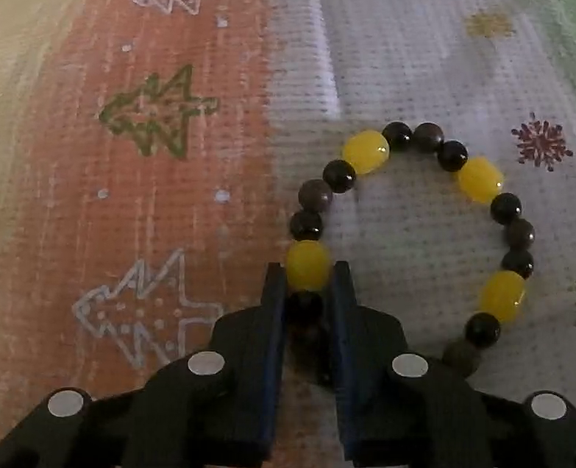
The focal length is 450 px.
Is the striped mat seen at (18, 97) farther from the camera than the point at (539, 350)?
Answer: Yep
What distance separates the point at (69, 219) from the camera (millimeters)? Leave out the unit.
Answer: 128
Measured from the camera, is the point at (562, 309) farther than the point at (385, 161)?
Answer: Nope
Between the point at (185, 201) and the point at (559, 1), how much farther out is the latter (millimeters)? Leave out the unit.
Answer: 45
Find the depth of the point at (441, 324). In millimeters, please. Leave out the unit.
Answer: 111
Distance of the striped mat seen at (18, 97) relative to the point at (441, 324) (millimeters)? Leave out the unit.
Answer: 173
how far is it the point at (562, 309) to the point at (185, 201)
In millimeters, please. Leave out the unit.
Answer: 113
